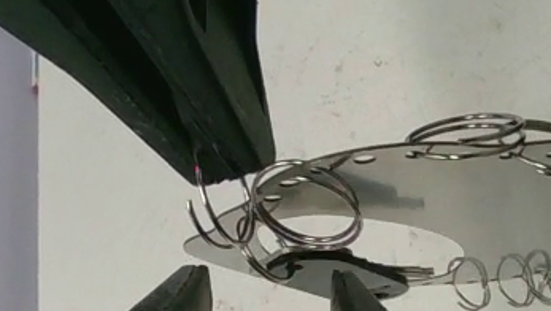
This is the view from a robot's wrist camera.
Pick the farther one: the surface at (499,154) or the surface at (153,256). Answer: surface at (153,256)
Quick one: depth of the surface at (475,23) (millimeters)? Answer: 364
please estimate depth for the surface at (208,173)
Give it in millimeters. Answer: 147
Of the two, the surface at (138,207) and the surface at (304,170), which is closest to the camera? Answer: surface at (304,170)
